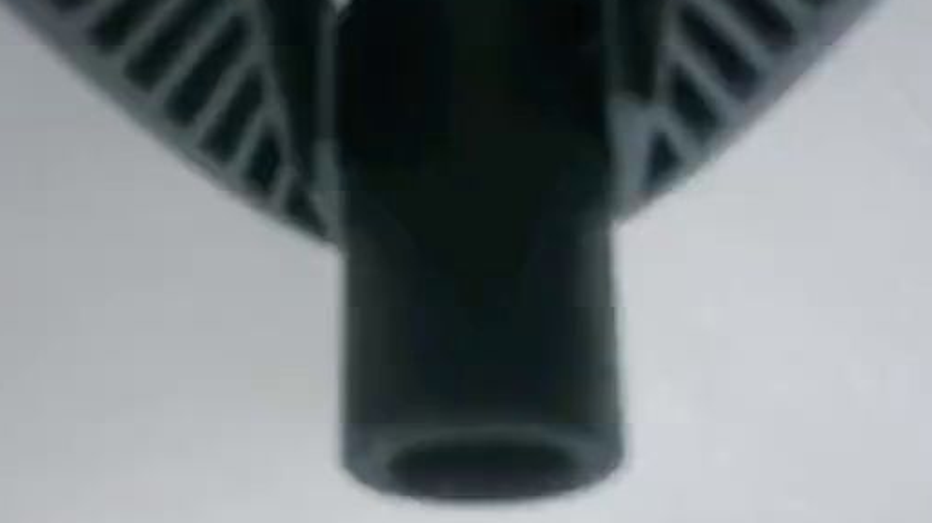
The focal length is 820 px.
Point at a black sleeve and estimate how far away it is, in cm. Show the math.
Pixel: (480, 293)
Endpoints: (343, 221), (614, 214)
Size in pixels = √((614 - 343)² + (221 - 214)²) = 271 px
Physical size ≈ 2.8 cm
Depth = focal length · physical size / size in pixels = 820 · 2.8 / 271 = 8.5 cm
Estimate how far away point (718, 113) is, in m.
0.079
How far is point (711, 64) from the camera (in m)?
0.075
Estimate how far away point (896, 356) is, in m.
0.198
